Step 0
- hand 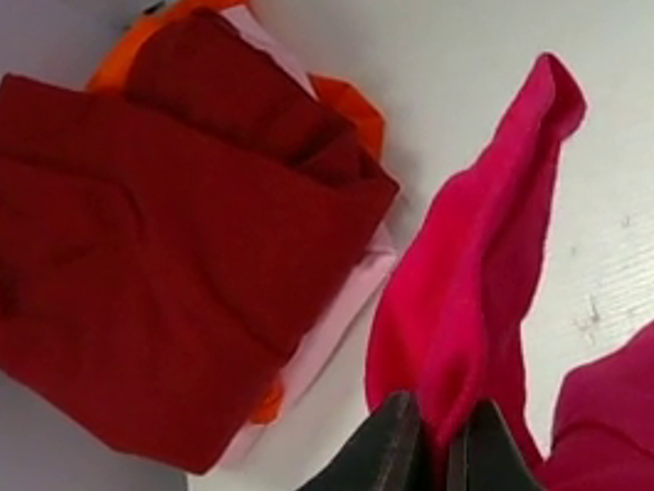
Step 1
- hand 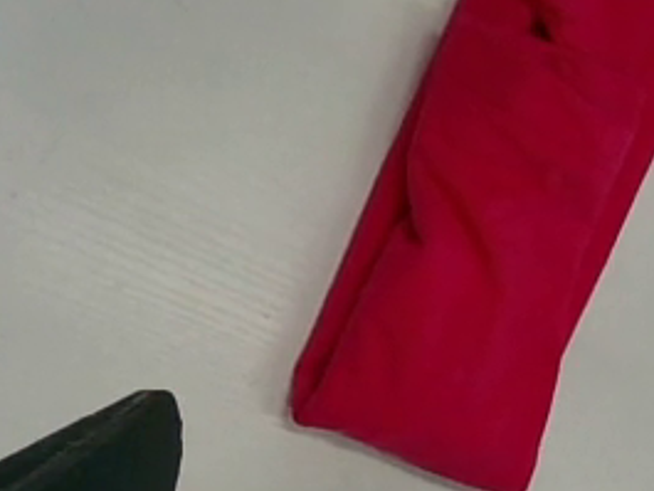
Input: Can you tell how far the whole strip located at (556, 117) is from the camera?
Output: 398 millimetres.
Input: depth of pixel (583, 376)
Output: 483 millimetres.
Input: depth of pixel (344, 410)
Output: 376 millimetres.
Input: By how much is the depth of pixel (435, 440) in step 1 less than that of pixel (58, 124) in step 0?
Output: 145 millimetres.
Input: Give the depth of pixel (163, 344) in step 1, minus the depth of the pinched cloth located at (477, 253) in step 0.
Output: 212 millimetres.
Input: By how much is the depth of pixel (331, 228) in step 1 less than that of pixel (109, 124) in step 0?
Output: 140 millimetres.
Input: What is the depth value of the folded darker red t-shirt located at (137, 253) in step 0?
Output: 507 millimetres.
